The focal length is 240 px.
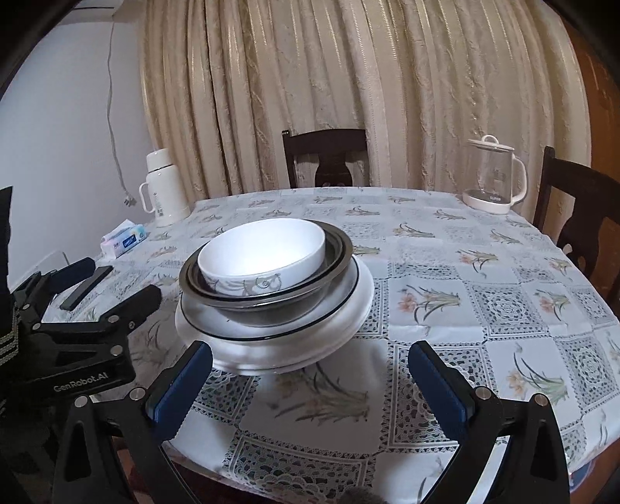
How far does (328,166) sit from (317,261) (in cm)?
85.2

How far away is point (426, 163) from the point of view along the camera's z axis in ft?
2.50

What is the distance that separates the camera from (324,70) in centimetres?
70.3

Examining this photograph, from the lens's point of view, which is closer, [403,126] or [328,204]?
[328,204]

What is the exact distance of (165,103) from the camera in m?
0.87

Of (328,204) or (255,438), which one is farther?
(328,204)

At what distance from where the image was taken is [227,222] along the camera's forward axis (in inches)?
21.87

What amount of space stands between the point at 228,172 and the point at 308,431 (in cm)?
112.3

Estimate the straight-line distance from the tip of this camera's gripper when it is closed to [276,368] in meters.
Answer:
0.05

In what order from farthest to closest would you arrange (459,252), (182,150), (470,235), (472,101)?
(182,150), (472,101), (470,235), (459,252)

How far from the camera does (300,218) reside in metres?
0.52

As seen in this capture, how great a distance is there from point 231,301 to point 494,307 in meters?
0.27

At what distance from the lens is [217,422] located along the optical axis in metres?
0.15

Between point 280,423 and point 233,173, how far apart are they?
106.6cm

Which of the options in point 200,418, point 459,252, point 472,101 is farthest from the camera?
point 472,101

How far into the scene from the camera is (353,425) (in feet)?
0.47

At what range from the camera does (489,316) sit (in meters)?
0.20

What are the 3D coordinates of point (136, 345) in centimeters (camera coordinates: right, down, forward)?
(-21.2, 8.9, 22.2)

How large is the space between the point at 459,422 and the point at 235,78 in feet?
3.79

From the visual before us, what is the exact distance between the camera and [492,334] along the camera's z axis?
0.18 meters

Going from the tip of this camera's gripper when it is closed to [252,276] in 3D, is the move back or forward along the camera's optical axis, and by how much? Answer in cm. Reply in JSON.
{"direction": "forward", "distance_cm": 2.8}

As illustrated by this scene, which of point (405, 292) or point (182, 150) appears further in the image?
point (182, 150)

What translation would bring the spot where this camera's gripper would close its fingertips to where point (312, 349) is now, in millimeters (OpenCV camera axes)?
(0, 17, 31)

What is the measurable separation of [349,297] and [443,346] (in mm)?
104

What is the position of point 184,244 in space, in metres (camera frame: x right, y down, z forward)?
(-0.284, -0.063, 0.474)

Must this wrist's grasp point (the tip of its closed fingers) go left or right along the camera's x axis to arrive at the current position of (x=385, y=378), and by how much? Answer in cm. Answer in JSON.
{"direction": "right", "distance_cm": 5.8}

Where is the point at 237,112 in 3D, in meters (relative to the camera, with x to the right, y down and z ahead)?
(-0.315, -0.680, 0.811)
